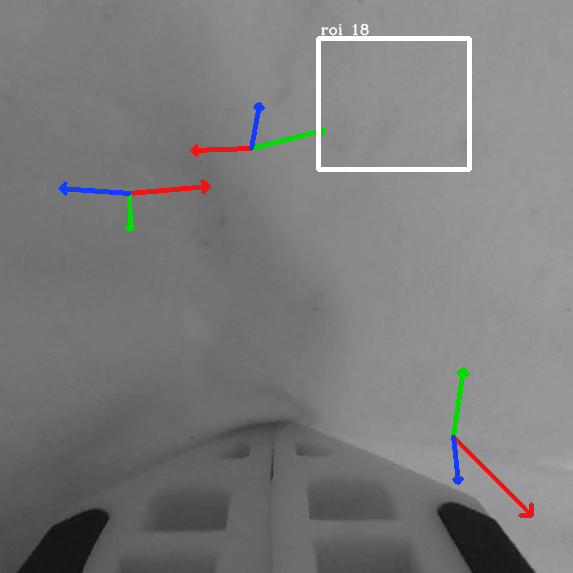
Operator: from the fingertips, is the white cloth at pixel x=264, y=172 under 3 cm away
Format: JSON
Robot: {"result": false}
